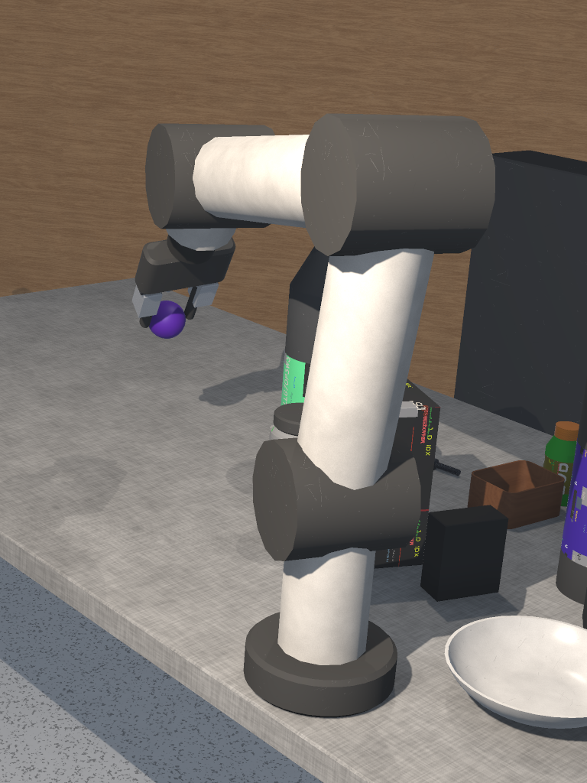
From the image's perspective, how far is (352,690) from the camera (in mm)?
1086

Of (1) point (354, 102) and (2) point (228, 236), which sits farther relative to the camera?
(1) point (354, 102)

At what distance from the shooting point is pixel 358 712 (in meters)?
1.097

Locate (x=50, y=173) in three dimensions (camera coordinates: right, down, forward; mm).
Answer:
(-737, -661, 4058)

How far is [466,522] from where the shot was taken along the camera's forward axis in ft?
4.211

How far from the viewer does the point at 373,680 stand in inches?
43.13

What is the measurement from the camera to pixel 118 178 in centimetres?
403.3

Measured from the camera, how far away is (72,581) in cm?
128.9

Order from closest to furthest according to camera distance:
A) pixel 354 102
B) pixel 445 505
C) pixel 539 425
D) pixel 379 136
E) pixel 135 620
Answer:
pixel 379 136 < pixel 135 620 < pixel 445 505 < pixel 539 425 < pixel 354 102

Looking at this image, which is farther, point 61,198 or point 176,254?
point 61,198

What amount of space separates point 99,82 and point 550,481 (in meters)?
2.763

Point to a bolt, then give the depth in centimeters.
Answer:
[445,468], 161.0 centimeters

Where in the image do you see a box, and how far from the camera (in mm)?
(463, 552), 1292 mm

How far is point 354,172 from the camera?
0.900 metres

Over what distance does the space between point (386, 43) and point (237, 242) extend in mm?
729

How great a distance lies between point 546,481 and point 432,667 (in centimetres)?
41.5

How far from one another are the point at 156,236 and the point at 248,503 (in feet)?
8.780

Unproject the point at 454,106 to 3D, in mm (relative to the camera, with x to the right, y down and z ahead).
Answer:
(459, -813, 3824)

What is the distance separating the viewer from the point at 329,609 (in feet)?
3.568
